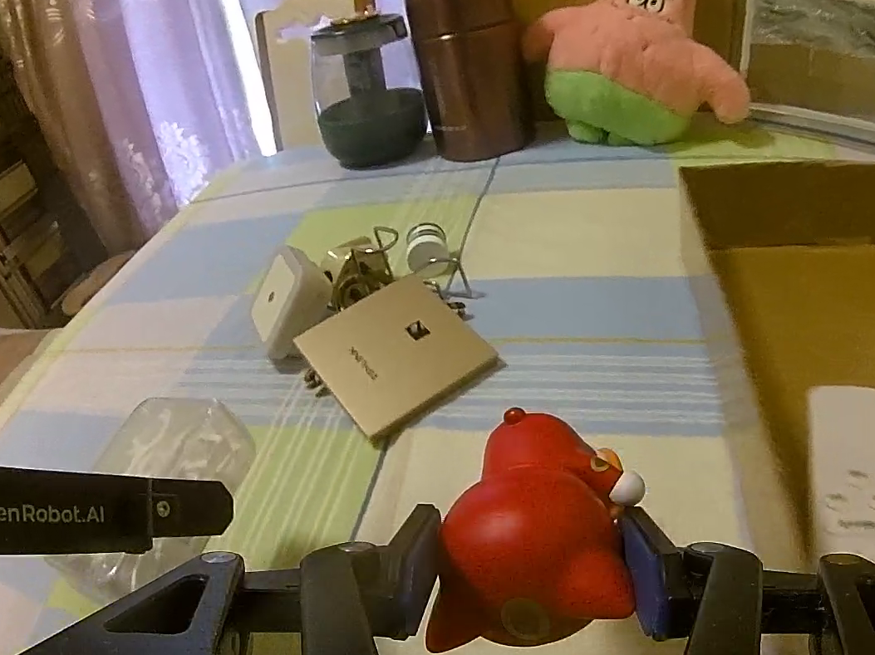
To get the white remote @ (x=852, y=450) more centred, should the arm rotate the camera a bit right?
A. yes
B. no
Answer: A
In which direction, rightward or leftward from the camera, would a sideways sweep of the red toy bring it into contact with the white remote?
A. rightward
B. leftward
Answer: A
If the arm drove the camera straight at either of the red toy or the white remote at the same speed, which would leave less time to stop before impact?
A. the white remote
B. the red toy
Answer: B
